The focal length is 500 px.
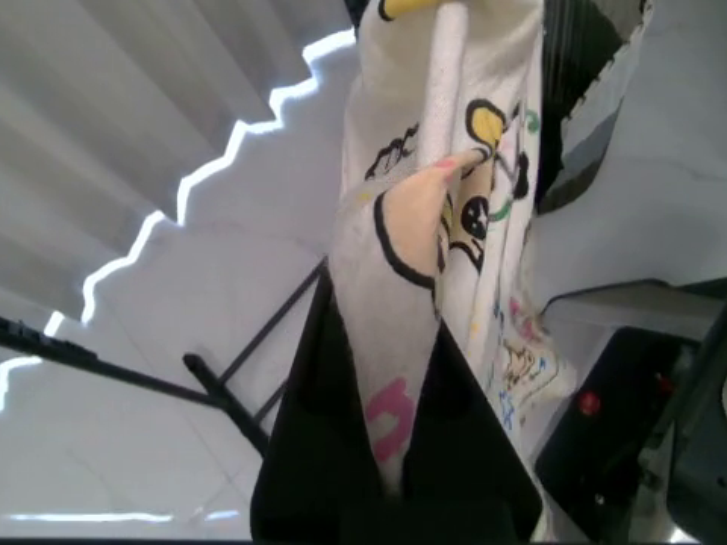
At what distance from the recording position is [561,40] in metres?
1.081

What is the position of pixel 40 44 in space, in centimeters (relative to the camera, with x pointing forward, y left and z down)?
(95.2, 66.7, -47.2)

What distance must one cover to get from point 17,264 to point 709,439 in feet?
4.571

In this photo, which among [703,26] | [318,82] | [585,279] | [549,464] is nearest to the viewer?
[549,464]

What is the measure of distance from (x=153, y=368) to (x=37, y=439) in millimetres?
380

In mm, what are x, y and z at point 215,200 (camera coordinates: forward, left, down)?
(1407, 433, -210)

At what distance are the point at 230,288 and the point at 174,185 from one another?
37.9cm

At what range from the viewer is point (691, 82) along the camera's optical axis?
1.166 metres

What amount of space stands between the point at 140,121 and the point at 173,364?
631 mm

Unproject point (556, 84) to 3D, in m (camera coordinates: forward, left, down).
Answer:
(1.161, -0.439, -0.432)

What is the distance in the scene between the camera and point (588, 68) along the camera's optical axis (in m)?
1.057

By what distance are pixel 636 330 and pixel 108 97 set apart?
118.9 cm

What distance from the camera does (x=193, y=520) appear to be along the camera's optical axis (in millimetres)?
1061

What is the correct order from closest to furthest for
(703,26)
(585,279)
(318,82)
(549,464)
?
1. (549,464)
2. (585,279)
3. (703,26)
4. (318,82)

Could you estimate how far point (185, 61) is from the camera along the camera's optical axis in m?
1.215

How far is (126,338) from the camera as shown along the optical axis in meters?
1.297

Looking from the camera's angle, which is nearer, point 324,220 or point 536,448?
point 536,448

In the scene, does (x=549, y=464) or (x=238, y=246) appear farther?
(x=238, y=246)

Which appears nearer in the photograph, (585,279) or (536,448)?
(536,448)

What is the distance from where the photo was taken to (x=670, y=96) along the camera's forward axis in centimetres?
116.6

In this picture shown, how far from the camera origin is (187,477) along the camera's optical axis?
43.35 inches

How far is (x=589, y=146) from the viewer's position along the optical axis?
35.98 inches

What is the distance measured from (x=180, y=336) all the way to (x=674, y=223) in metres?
1.167
